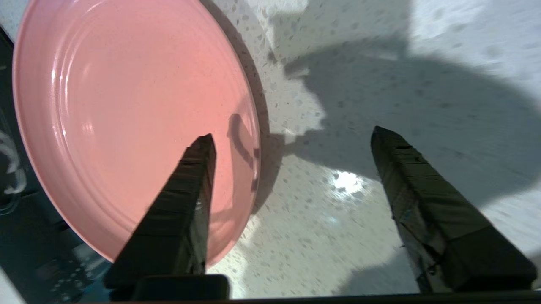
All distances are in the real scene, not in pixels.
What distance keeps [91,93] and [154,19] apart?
83mm

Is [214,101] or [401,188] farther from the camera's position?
[214,101]

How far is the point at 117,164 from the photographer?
0.708ft

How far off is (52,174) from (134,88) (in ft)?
0.36

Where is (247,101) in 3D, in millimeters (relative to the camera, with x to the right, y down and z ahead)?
(-12, -30, 152)

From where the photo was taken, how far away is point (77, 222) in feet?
0.73

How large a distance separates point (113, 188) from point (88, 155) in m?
0.03

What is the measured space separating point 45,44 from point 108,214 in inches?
5.26

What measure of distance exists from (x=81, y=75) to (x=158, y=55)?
76mm

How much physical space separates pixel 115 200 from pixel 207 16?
0.17 meters

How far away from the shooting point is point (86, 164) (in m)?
0.23

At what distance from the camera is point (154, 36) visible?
0.555 feet

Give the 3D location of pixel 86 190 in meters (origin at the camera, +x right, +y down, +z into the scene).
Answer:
(-0.153, 0.030, 0.229)

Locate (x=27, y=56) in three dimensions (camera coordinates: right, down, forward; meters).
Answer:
(-0.167, -0.068, 0.189)

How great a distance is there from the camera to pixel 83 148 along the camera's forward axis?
0.732 ft

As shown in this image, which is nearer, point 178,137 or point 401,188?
point 401,188

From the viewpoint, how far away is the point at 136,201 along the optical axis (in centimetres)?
21.9

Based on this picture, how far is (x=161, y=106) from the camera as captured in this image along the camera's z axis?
0.601ft

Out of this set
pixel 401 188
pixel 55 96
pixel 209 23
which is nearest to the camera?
pixel 401 188

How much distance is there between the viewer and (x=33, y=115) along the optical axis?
0.682 ft

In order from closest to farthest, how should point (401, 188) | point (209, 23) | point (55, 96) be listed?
point (401, 188) < point (209, 23) < point (55, 96)

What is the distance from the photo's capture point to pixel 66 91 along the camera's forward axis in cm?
21.1
